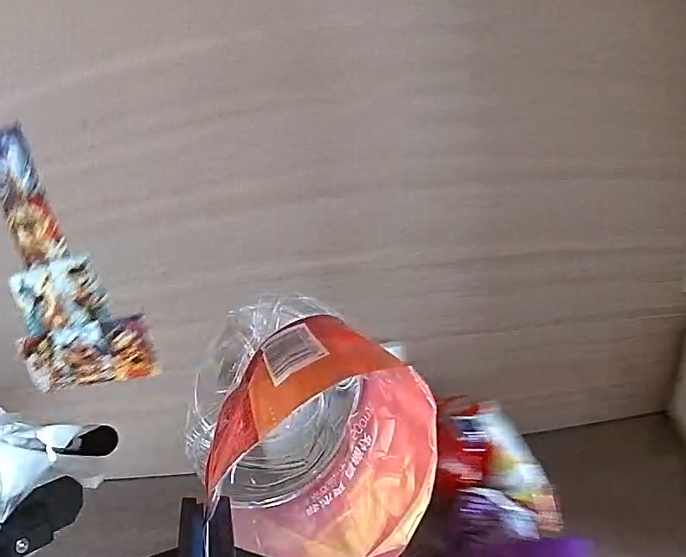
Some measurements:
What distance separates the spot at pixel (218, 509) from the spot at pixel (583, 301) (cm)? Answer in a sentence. My estimate is 30.8cm.
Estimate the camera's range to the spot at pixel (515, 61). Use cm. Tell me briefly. Roughly 27.8cm from the viewpoint.
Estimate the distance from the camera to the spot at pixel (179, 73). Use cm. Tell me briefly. Close to 26.1cm.
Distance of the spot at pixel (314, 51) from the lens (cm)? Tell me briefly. 26.6cm.
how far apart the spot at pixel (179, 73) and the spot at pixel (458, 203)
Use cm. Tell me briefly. approx 16.9cm
